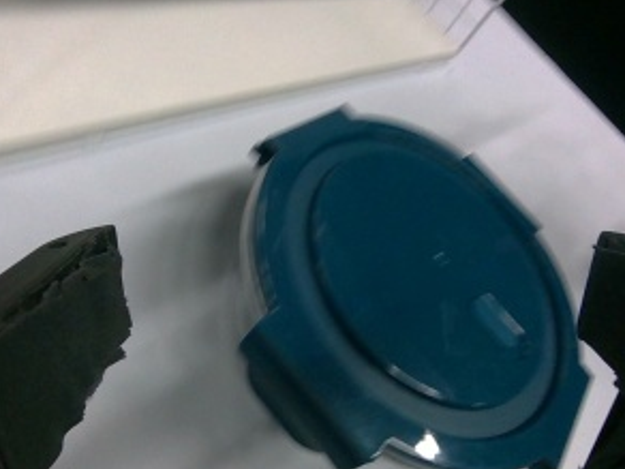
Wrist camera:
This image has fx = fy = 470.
How much depth separates pixel (251,333) from pixel (474,375)? (Unit: mm)
About 22 millimetres
Does pixel (54,298) lie beyond 90 millimetres of the camera?
No
Is pixel (172,350) more distant from the camera than 90 millimetres?
Yes
What's the length of the vector from pixel (210,281) to pixel (172,350)? (Unit: mm)
About 36 millimetres
